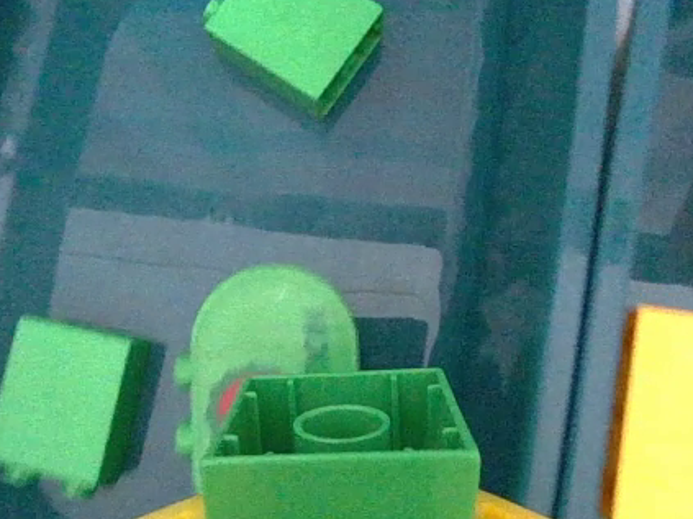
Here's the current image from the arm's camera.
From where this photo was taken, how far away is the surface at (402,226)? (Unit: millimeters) 180
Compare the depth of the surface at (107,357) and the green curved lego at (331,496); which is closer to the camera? green curved lego at (331,496)
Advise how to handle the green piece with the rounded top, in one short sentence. Grip it by its flat, straight sides rather than its curved end.
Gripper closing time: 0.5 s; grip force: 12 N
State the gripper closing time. 0.5 s
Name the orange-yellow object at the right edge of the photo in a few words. A toy building block
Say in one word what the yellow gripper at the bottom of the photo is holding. Brick
